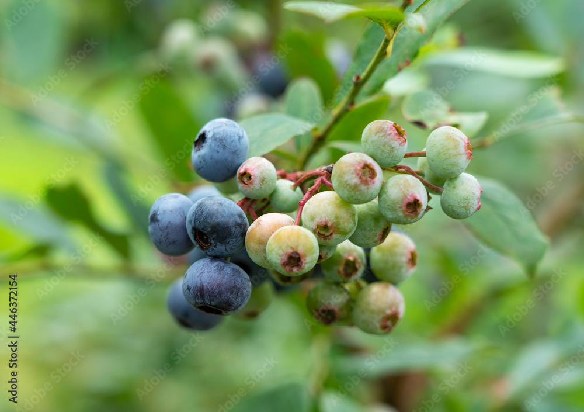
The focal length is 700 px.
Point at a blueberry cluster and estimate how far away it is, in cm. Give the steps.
Location: (308, 226)
Opposite edges: (163, 252), (480, 191)
Size in the image = sqrt((480 - 163)**2 + (252 - 191)**2) = 323 px
Physical size ~ 6.7 cm
Depth = focal length * physical size / size in the image = 700 * 6.7 / 323 = 14.5 cm
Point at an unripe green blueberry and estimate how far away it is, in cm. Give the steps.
Location: (378, 308)
Opposite edges: (362, 330), (395, 286)
Size in the image = sqrt((395 - 362)**2 + (330 - 286)**2) = 55 px
Physical size ~ 1.2 cm
Depth = focal length * physical size / size in the image = 700 * 1.2 / 55 = 15.3 cm
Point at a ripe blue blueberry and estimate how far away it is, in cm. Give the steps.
Location: (216, 286)
Opposite edges: (183, 280), (250, 294)
Size in the image = sqrt((250 - 183)**2 + (294 - 280)**2) = 68 px
Physical size ~ 1.4 cm
Depth = focal length * physical size / size in the image = 700 * 1.4 / 68 = 14.4 cm
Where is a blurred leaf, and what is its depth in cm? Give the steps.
Location: (500, 62)
Opposite edges: (425, 57), (564, 66)
Size in the image = sqrt((564 - 425)**2 + (66 - 57)**2) = 139 px
Physical size ~ 4.5 cm
Depth = focal length * physical size / size in the image = 700 * 4.5 / 139 = 22.7 cm
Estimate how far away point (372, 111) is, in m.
0.174
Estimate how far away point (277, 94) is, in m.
0.267
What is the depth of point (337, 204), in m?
0.137
